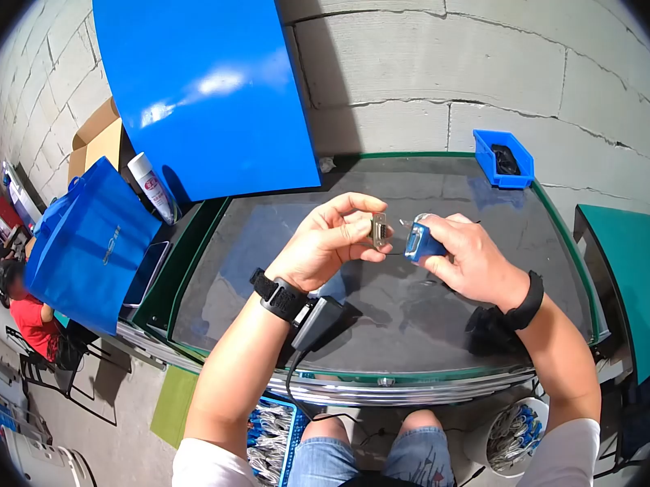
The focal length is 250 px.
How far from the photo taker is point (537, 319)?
17.5 centimetres

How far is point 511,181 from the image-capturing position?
15.07 inches

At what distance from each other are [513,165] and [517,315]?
389 millimetres

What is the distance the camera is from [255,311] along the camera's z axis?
0.250 meters

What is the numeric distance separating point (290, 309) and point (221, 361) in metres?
0.098

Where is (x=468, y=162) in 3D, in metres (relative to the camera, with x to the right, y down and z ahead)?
(0.332, -0.190, 0.490)

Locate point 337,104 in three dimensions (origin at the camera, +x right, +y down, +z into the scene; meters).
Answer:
(0.026, -0.299, 0.479)

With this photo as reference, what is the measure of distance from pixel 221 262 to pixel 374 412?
3.020 ft

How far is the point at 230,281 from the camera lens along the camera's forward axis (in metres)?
0.388

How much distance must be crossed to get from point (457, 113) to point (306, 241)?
0.462 meters

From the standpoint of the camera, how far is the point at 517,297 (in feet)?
0.612

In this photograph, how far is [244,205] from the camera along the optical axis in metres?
0.526

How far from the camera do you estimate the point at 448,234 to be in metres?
0.216

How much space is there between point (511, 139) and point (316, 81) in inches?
17.88

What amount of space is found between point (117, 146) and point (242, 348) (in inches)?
25.10

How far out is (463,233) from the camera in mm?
211

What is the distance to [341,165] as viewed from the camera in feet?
1.798

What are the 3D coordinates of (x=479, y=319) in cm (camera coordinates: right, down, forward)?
(17.4, 8.6, 23.4)
